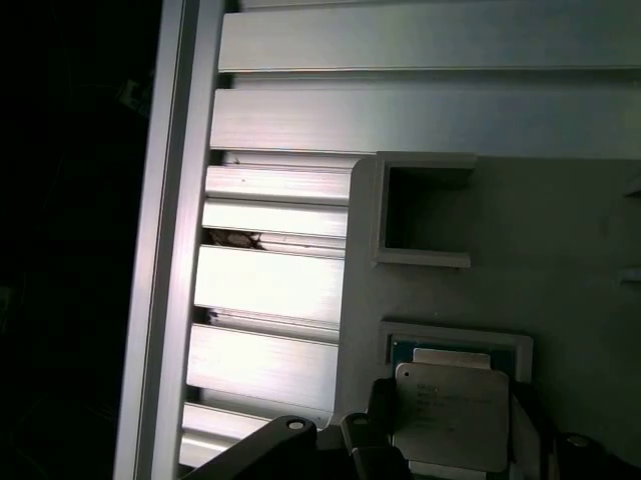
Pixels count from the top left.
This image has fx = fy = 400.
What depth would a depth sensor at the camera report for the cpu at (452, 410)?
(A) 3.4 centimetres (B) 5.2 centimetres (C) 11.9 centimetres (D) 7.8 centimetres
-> (C)
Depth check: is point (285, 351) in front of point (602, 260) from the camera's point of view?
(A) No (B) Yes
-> (A)
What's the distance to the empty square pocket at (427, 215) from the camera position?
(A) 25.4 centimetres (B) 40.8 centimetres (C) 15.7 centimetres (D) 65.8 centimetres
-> (C)
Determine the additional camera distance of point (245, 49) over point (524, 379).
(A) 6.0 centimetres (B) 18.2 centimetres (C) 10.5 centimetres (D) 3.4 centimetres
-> (A)
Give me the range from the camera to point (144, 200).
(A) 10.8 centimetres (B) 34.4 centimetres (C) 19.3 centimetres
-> (C)
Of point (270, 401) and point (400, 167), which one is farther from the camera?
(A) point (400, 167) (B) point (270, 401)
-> (B)
